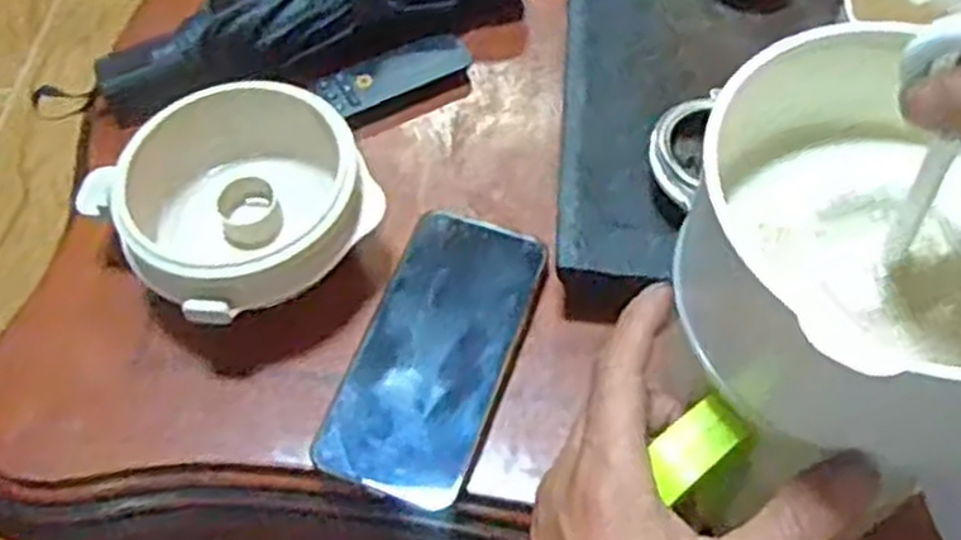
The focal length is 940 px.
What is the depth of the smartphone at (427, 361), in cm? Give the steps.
Edges: (490, 225), (376, 493)
Physical size across the view ≈ 15.0 cm
Size in pixels = √((490 − 376)² + (493 − 225)²) = 291 px
Distance = focal length × physical size ÷ size in pixels = 940 × 15.0 ÷ 291 = 48.5 cm
